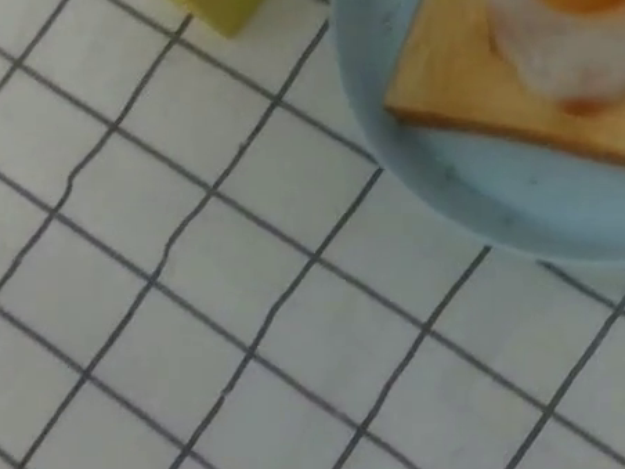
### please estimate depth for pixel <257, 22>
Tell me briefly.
Looks like 47.7 cm.

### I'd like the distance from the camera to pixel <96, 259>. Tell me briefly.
47.2 cm, roughly.

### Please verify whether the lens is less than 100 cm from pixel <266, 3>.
Yes.

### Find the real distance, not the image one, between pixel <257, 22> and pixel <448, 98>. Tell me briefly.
9.3 cm or so.

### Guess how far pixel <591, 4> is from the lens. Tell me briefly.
That's 40.4 cm.

